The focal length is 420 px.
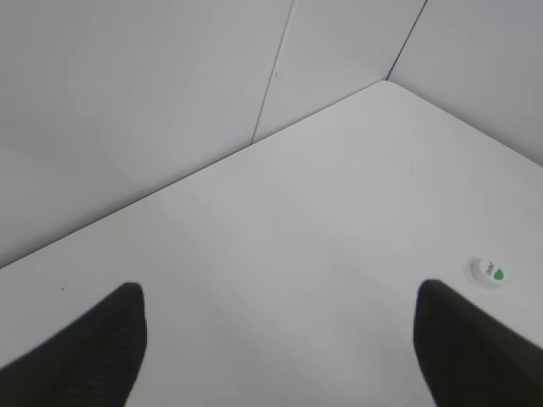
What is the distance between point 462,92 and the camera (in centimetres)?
75.1

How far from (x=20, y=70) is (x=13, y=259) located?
0.163 metres

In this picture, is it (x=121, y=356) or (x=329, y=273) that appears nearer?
(x=121, y=356)

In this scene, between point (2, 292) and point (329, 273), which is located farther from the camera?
point (329, 273)

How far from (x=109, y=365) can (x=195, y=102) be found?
1.112 feet

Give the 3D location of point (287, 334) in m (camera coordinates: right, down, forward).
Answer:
(0.013, 0.122, 0.350)

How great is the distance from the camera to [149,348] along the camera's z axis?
1.023ft

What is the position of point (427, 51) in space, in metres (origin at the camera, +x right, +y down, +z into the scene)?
(0.281, -0.249, 0.760)

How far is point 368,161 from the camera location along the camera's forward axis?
1.885 feet

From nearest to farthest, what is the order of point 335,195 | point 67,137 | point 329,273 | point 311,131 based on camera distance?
point 67,137 < point 329,273 < point 335,195 < point 311,131

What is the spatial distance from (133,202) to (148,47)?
16.6cm

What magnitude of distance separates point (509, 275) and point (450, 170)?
0.600 feet

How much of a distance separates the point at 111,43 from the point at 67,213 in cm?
15.2

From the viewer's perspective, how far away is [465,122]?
2.521ft

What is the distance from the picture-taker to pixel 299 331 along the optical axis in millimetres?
355

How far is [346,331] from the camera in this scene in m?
0.367

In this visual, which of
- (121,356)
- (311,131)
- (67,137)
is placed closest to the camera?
(121,356)

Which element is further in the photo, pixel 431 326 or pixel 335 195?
pixel 335 195

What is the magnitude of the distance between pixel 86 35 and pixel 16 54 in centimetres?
4.6

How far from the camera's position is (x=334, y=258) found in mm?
426

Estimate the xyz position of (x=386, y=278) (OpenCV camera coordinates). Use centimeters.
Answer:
(11.6, 9.1, 42.5)

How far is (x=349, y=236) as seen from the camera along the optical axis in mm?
455

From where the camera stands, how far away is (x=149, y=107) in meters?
0.362
